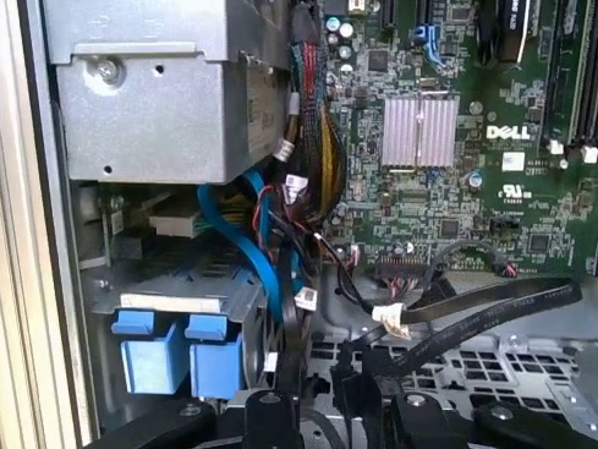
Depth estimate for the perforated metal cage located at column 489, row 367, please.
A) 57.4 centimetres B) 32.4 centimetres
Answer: B)
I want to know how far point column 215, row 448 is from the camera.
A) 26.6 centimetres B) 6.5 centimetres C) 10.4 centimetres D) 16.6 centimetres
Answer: C)
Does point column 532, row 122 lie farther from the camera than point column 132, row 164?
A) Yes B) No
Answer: A)
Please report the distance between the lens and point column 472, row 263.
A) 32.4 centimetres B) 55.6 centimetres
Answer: A)
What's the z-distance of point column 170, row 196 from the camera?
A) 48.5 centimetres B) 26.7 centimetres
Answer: B)
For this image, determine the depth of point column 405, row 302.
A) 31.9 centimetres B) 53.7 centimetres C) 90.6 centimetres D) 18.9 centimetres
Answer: A)
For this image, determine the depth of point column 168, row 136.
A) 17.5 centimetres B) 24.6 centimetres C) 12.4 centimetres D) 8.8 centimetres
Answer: A)
